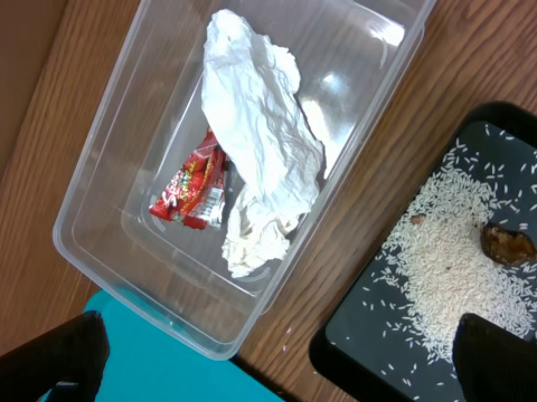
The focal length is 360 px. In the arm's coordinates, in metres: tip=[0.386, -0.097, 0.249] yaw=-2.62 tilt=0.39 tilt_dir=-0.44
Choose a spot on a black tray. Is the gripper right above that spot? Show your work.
Black tray: at (501, 132)
Going straight down, the gripper lands at: (342, 208)
Error right in the picture: about 0.130 m
Error up in the picture: about 0.070 m
Picture right, in the arm's axes = (cos(yaw), sin(yaw)) = (cos(-2.62), sin(-2.62)) = (-0.867, -0.498)
Picture up, in the arm's axes = (-sin(yaw), cos(yaw)) = (0.498, -0.867)
Move = error right * picture right + error up * picture up = 0.130 * (-0.867, -0.498) + 0.070 * (0.498, -0.867) = (-0.078, -0.125) m
New position = tip + move = (0.386, -0.097) + (-0.078, -0.125) = (0.308, -0.222) m
Distance to move = sqrt((-0.078)^2 + (-0.125)^2) = 0.147 m
Lined up (within 0.02 m)? 0.147 >= 0.02, so no
